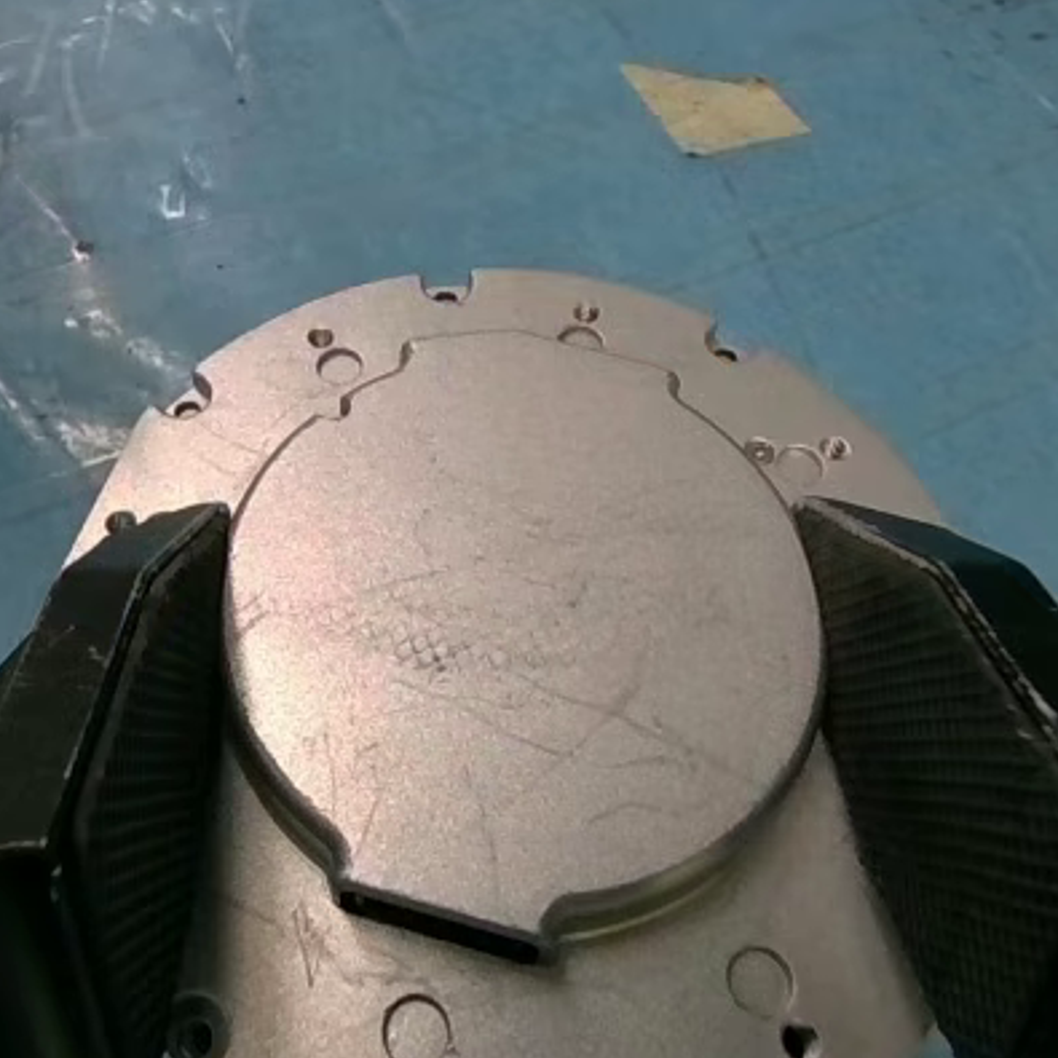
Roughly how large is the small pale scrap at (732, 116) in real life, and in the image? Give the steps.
True size ~ 2.9 cm
Endpoints: (650, 108), (807, 125)
Size in pixels = sqrt((807 - 650)**2 + (125 - 108)**2) = 158 px
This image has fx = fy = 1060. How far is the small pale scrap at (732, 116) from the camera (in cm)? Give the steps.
Depth = focal length * true size / size in pixels = 1060 * 2.9 / 158 = 19.5 cm
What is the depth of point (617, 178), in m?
0.19
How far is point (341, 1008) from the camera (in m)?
0.08
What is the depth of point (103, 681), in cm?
6.9
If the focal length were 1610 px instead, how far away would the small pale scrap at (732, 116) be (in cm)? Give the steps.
Depth = focal length * true size / size in pixels = 1610 * 2.9 / 158 = 29.6 cm
